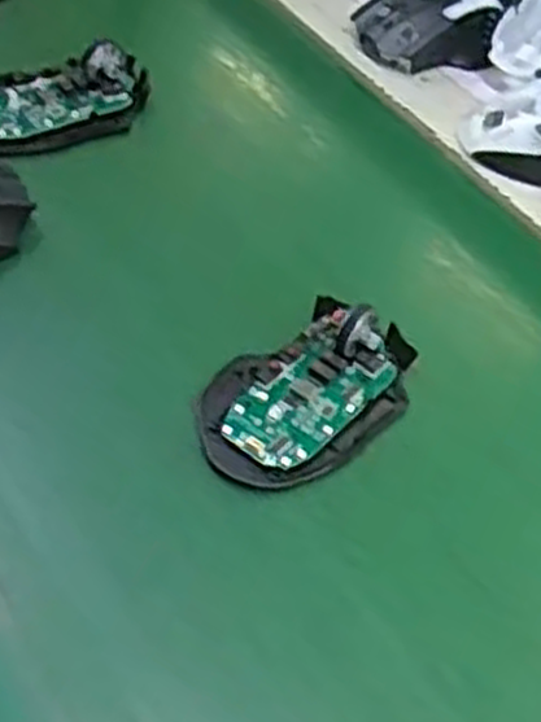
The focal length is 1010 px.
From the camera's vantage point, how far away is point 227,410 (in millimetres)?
469

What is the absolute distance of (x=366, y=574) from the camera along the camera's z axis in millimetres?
428

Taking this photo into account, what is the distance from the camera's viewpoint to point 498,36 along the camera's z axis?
67.5cm

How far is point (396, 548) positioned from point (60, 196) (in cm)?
26.4

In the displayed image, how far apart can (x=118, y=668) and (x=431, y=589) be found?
138 mm

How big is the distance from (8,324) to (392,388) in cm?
19.0

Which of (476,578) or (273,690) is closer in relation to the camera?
(273,690)

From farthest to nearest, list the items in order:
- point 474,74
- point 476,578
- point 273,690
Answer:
point 474,74 > point 476,578 > point 273,690

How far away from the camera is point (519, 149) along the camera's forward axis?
60.7cm

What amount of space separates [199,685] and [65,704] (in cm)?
5.1

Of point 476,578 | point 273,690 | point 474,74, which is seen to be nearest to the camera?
point 273,690

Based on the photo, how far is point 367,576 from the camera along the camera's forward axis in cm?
42.7

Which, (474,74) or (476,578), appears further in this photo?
(474,74)

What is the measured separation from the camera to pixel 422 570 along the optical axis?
1.429 feet

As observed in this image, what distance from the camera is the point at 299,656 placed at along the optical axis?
39.7 cm

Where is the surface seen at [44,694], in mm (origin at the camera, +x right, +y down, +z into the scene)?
(-86, 126, 374)

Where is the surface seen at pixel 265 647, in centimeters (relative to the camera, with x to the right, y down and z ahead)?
(-0.2, 11.5, 39.6)

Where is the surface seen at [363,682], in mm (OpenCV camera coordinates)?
(37, 128, 395)

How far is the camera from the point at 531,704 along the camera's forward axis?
15.60 inches

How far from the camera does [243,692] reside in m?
0.384

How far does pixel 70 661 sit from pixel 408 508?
0.540ft

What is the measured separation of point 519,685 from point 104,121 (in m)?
0.399
